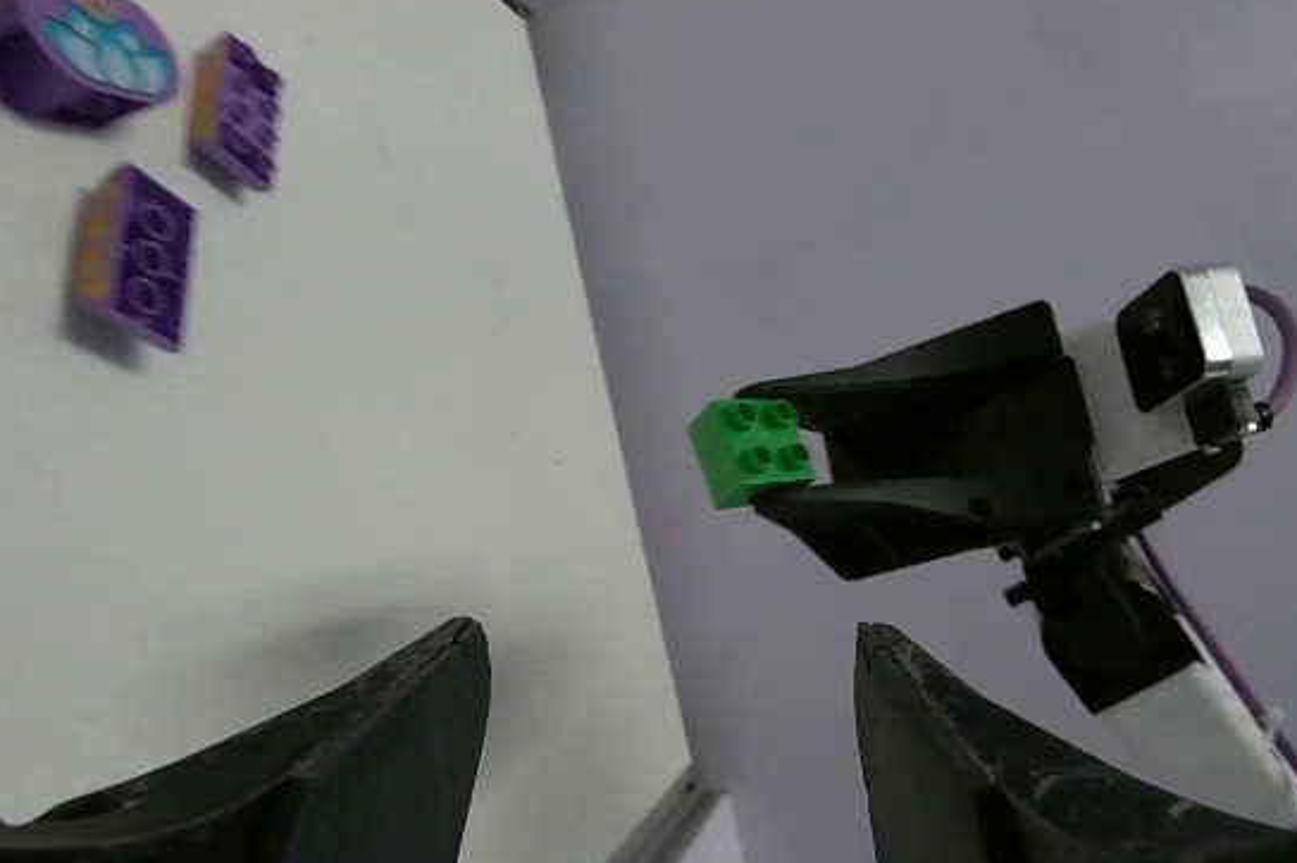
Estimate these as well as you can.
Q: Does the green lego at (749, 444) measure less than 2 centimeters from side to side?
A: no
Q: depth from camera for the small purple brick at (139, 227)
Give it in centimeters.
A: 33.9
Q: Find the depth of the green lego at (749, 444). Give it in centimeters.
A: 30.9
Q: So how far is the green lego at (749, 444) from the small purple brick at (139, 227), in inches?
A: 9.4
